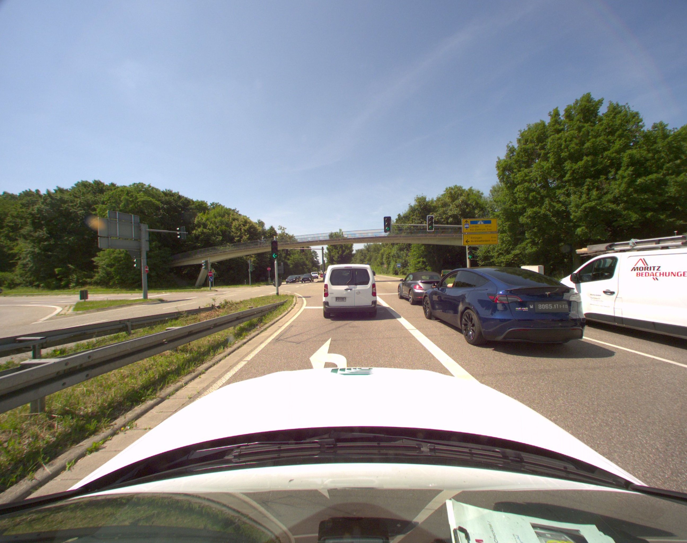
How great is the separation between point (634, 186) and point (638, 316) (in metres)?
16.9

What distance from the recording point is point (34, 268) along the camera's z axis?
44.9 meters

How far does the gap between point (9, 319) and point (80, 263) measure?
44.2 m

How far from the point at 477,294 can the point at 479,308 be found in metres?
0.30

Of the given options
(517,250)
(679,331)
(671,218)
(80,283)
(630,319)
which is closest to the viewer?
(679,331)

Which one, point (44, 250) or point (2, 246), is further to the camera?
point (2, 246)

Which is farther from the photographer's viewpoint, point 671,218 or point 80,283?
point 80,283

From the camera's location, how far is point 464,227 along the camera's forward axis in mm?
22352

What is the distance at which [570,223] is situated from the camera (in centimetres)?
1966

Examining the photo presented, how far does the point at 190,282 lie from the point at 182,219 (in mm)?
13073

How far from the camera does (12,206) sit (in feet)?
178

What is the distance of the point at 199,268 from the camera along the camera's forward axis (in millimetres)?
51345

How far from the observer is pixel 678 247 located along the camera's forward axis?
5.54 m

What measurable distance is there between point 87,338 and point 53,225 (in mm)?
61035

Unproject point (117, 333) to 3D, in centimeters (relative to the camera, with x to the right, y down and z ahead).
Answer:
(-566, 153, 631)

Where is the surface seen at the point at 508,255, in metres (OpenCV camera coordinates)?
(17.55, -1.61, 28.18)

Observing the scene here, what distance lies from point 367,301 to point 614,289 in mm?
5940

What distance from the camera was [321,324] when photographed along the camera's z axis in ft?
25.2

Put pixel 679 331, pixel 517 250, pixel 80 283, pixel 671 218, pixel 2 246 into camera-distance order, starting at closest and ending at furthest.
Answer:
pixel 679 331 → pixel 671 218 → pixel 517 250 → pixel 80 283 → pixel 2 246

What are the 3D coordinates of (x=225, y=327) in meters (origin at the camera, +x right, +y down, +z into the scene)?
(-2.74, 1.25, 5.73)

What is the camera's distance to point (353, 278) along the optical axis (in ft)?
26.6

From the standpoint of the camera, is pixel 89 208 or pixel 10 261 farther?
pixel 10 261

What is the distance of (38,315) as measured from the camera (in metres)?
14.9
